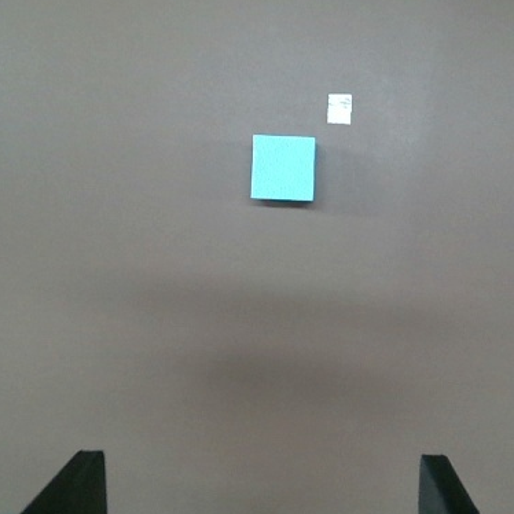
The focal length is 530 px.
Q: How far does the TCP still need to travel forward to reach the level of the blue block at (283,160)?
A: 0.376 meters
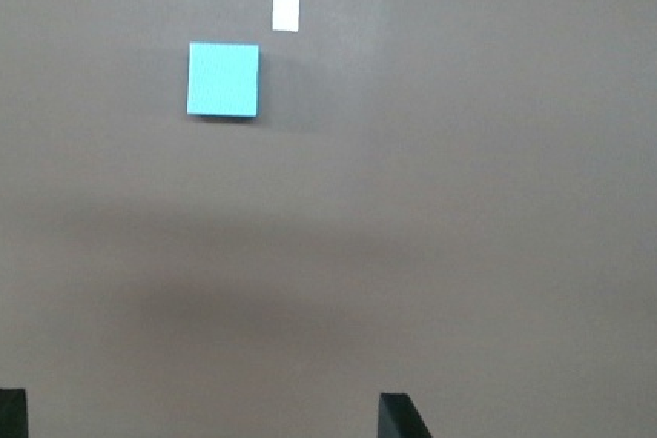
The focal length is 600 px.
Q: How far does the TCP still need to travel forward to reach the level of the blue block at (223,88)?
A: 0.378 meters
